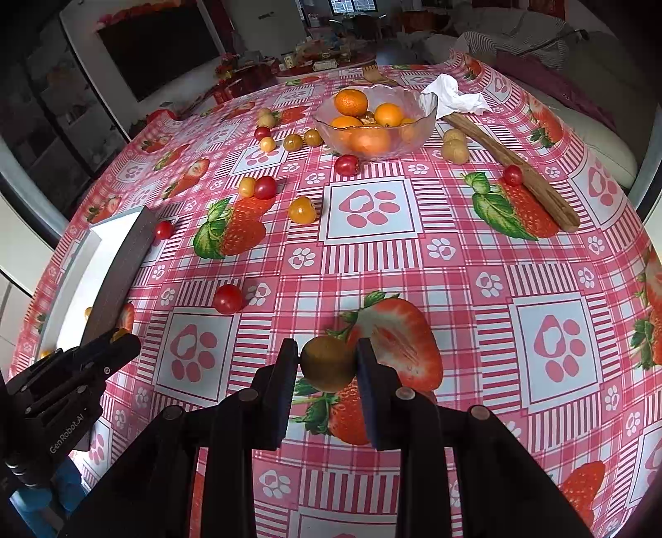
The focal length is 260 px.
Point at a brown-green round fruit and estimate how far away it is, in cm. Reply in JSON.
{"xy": [327, 363], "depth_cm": 10.6}
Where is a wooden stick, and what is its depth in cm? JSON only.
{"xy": [513, 166], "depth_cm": 15.9}
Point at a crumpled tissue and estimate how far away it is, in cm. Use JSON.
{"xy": [453, 97], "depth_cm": 22.0}
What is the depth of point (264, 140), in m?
0.269
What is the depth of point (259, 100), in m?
0.434
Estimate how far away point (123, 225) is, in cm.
26.3
